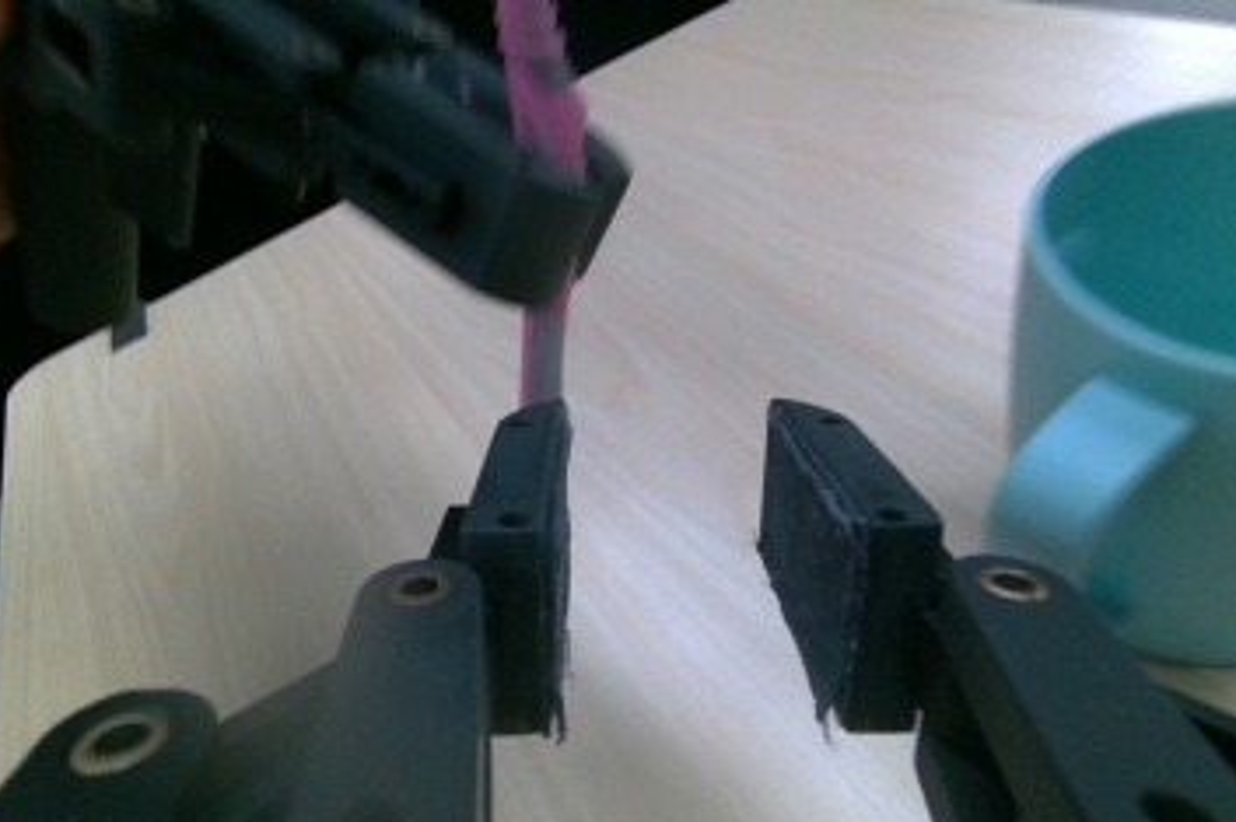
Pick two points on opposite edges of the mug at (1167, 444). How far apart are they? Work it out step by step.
Real size ≈ 12.1 cm
Endpoints: (1167, 113), (1167, 655)
Size in pixels = 655 - 113 = 542 px
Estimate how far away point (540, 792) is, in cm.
19.6
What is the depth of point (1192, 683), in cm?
17.5
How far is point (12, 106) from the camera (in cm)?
15.0
